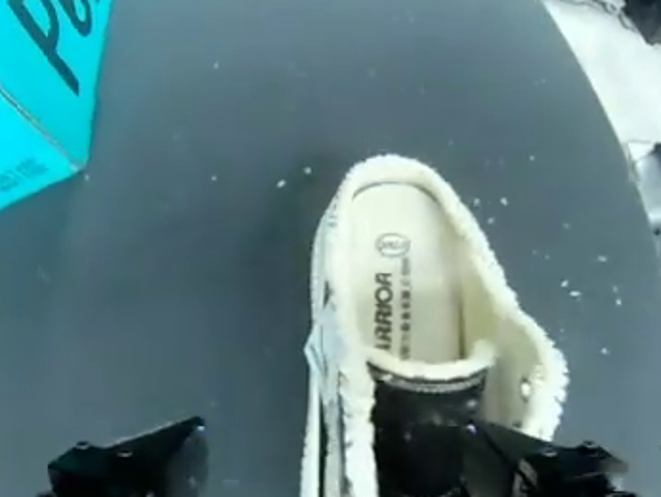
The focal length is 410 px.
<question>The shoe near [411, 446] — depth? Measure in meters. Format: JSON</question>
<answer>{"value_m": 0.137}</answer>
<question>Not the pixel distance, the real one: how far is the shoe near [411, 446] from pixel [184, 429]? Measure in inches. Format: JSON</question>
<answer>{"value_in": 3.4}</answer>
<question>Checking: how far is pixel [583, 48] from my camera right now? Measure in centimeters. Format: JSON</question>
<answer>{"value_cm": 129.1}</answer>
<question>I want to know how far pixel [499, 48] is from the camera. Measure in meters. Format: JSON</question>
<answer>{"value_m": 0.285}</answer>
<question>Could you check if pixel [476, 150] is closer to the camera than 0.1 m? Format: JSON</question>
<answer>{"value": false}</answer>
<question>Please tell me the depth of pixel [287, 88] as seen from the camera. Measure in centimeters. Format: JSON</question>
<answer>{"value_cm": 26.6}</answer>
